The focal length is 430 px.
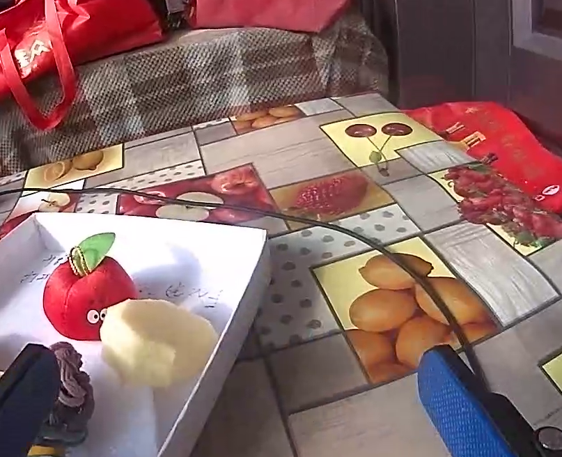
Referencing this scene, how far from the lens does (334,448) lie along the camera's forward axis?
20.4cm

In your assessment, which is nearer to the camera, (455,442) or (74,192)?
(455,442)

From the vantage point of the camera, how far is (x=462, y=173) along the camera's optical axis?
16.13 inches

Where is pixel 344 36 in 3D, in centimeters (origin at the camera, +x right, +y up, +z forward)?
(10.9, 31.2, 65.2)

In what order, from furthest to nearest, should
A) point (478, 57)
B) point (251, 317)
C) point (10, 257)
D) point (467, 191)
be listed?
point (478, 57) > point (467, 191) > point (10, 257) > point (251, 317)

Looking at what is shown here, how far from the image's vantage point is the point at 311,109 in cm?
59.6

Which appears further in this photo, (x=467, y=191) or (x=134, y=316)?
(x=467, y=191)

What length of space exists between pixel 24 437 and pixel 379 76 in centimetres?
75.3

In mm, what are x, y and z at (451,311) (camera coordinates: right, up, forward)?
(116, -55, 271)

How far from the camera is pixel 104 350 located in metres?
0.220

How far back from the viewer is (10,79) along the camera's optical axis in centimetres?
57.1

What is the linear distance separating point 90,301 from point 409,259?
0.766 ft

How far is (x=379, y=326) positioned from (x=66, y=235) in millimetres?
285

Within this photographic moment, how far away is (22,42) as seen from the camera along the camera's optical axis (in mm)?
574

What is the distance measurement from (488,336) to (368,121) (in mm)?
360

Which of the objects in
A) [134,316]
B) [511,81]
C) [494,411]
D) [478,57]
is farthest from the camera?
[478,57]

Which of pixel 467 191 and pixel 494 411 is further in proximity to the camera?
pixel 467 191

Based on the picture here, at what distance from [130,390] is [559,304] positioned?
285 millimetres

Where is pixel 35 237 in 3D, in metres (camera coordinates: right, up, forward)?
(-0.237, -0.009, 0.371)

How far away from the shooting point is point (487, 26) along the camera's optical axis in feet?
2.182

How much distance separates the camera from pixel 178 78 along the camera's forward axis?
0.671 meters

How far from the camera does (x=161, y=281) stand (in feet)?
1.086

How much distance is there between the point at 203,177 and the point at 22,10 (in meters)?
0.466
